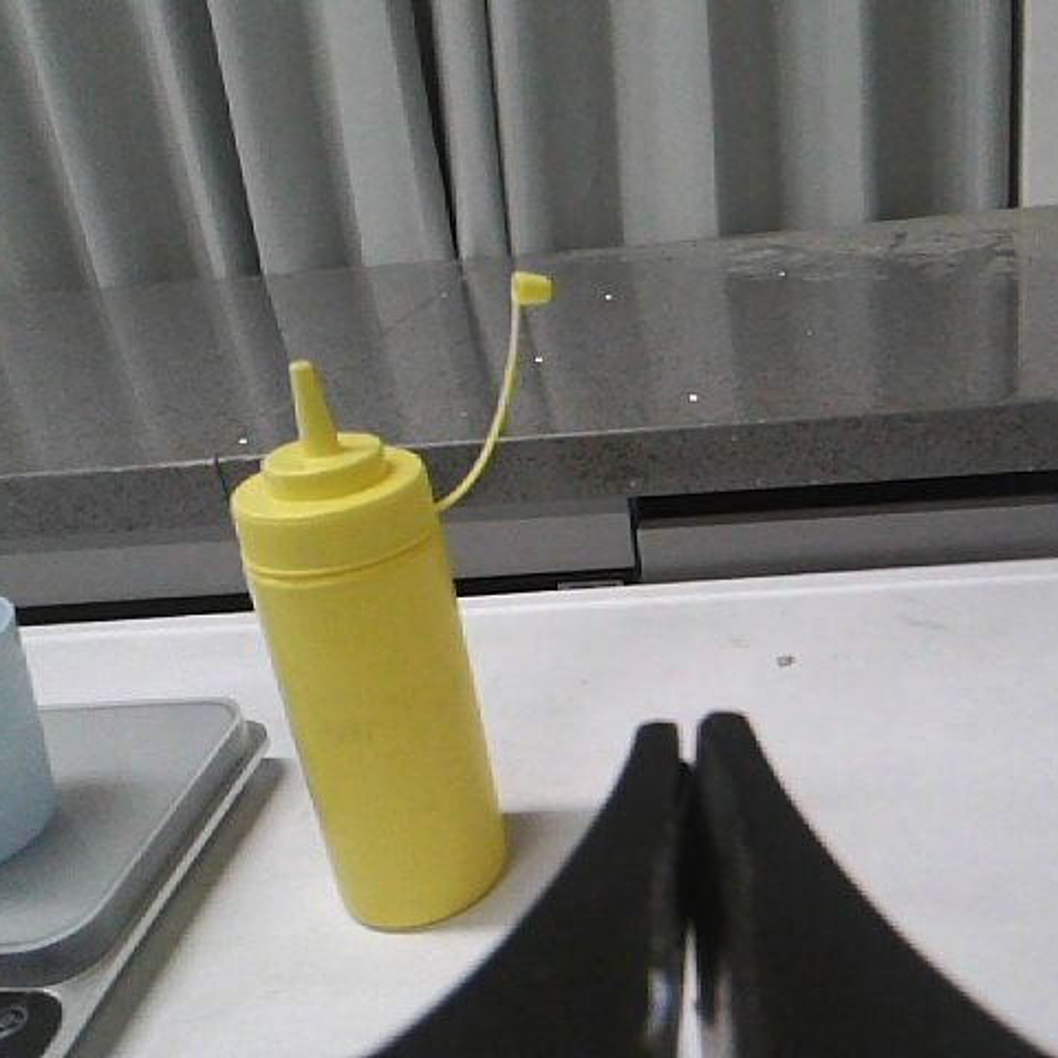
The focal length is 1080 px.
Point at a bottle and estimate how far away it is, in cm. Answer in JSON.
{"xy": [336, 516], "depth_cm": 32.7}
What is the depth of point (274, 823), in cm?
45.4
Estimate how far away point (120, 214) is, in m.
1.202
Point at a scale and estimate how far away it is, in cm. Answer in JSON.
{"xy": [150, 772], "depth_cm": 43.7}
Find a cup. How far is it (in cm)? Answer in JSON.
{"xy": [23, 783], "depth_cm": 38.9}
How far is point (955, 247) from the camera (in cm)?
96.0
